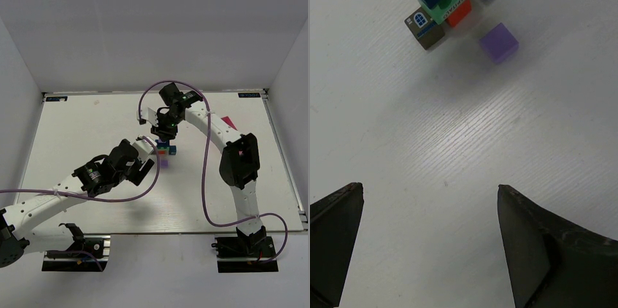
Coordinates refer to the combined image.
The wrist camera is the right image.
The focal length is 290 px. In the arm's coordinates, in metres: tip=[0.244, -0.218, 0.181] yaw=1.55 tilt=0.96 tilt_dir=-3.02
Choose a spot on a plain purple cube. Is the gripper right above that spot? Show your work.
Plain purple cube: pixel (499, 42)
Going straight down, the gripper lands at: (467, 182)
Error right in the picture ≈ 0.037 m
Error up in the picture ≈ 0.147 m
Picture right, in the arm's axes = (cos(yaw), sin(yaw)) = (cos(1.55), sin(1.55)) = (0.021, 1.000)
Picture up, in the arm's axes = (-sin(yaw), cos(yaw)) = (-1.000, 0.021)
Move = error right * picture right + error up * picture up = 0.037 * (0.021, 1.000) + 0.147 * (-1.000, 0.021) = (-0.146, 0.040) m
New position = tip + move = (0.244, -0.218) + (-0.146, 0.040) = (0.098, -0.178) m
Distance to move = sqrt((-0.146)^2 + 0.040^2) = 0.151 m
Lined up (within 0.02 m)? 0.151 >= 0.02, so no
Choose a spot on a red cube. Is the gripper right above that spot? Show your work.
Red cube: pixel (459, 13)
Going straight down, the gripper lands at: (467, 182)
Error right in the picture ≈ -0.005 m
Error up in the picture ≈ 0.182 m
Picture right, in the arm's axes = (cos(yaw), sin(yaw)) = (cos(1.55), sin(1.55)) = (0.021, 1.000)
Picture up, in the arm's axes = (-sin(yaw), cos(yaw)) = (-1.000, 0.021)
Move = error right * picture right + error up * picture up = -0.005 * (0.021, 1.000) + 0.182 * (-1.000, 0.021) = (-0.182, -0.001) m
New position = tip + move = (0.244, -0.218) + (-0.182, -0.001) = (0.062, -0.219) m
Distance to move = sqrt((-0.182)^2 + (-0.001)^2) = 0.182 m
Lined up (within 0.02 m)? 0.182 >= 0.02, so no
